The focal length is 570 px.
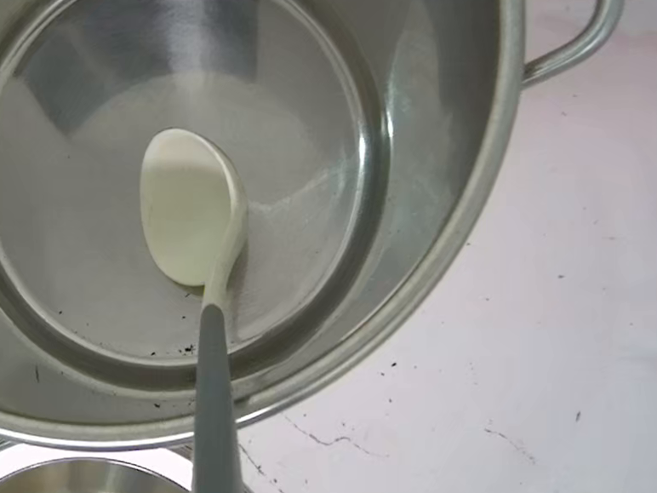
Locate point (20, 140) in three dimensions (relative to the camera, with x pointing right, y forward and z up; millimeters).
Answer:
(-190, 324, 62)

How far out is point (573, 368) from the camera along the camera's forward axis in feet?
1.19

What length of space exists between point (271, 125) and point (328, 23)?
6.6cm

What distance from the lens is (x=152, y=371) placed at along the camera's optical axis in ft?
1.05

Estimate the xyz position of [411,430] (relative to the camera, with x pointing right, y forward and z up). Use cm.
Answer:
(4.4, 34.3, -9.8)

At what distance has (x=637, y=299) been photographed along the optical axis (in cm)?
37.3

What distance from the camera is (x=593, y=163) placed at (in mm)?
381

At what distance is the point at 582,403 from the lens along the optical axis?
36.0 cm

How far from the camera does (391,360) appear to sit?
34.6 centimetres

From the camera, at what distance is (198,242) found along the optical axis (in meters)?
0.29

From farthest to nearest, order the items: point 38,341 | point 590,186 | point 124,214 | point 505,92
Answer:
1. point 590,186
2. point 124,214
3. point 38,341
4. point 505,92

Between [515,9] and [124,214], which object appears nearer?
[515,9]

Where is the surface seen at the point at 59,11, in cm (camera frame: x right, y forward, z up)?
(-16.9, 33.4, 13.8)

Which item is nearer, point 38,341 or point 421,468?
point 38,341

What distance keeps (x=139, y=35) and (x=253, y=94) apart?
8.0 cm

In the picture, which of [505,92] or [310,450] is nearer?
[505,92]

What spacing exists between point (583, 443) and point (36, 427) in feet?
1.00

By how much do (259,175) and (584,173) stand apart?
193 millimetres

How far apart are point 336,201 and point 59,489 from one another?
0.22 meters

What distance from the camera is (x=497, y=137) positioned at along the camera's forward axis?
19.0cm

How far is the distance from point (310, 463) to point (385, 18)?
22.9cm

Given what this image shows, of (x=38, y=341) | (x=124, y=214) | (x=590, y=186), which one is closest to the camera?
(x=38, y=341)

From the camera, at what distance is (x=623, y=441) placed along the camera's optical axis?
14.19 inches
